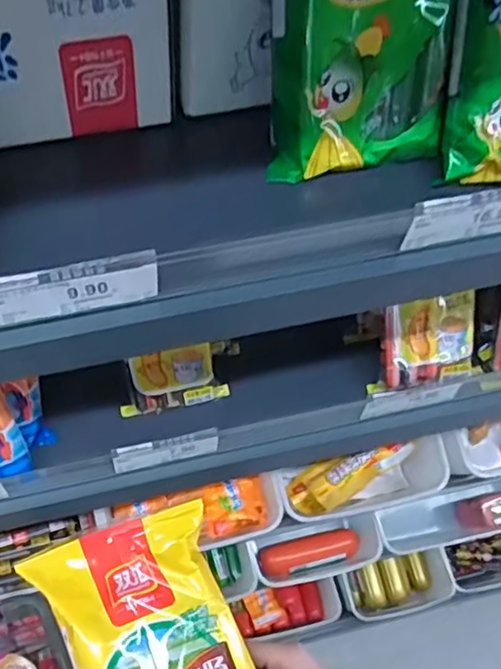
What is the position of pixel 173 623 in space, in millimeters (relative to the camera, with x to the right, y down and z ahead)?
(-44, 168, 345)

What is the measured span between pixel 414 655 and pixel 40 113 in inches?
50.72

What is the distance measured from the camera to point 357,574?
1.20 meters

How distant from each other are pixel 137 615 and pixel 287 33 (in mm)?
389

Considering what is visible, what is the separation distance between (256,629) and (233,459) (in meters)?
0.66

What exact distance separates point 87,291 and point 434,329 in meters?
0.38

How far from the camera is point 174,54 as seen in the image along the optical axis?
0.52 meters

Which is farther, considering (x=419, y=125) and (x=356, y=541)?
(x=356, y=541)

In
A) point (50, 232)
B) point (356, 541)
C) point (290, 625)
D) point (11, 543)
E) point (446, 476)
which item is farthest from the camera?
point (290, 625)

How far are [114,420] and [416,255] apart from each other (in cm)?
32.7

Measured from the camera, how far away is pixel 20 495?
58.5 cm

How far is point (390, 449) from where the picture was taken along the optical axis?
2.703 feet

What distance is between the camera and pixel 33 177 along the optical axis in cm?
53.0

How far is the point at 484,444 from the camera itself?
0.88m

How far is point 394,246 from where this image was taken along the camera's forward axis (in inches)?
18.56

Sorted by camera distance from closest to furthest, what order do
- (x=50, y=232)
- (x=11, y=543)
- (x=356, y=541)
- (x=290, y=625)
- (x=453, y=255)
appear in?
(x=453, y=255)
(x=50, y=232)
(x=11, y=543)
(x=356, y=541)
(x=290, y=625)

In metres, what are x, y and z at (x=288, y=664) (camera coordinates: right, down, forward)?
(0.024, 0.200, 0.360)

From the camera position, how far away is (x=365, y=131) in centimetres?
51.1

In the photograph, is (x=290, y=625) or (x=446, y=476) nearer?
(x=446, y=476)

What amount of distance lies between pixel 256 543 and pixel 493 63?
76.2 cm

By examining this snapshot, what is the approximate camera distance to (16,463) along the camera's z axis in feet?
1.84

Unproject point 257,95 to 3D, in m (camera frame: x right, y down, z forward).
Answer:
(0.002, -0.173, 0.545)
